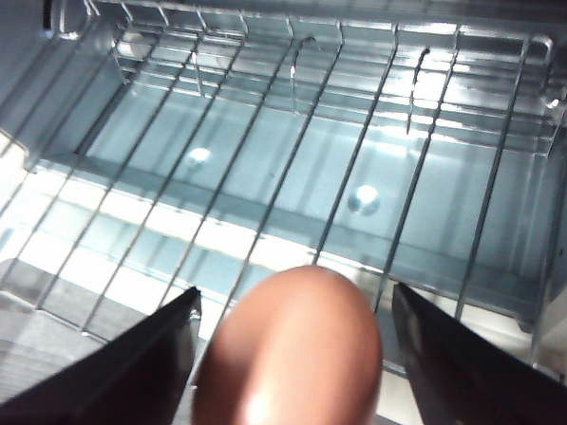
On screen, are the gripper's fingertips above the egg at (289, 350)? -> yes
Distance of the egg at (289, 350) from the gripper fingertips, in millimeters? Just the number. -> 29
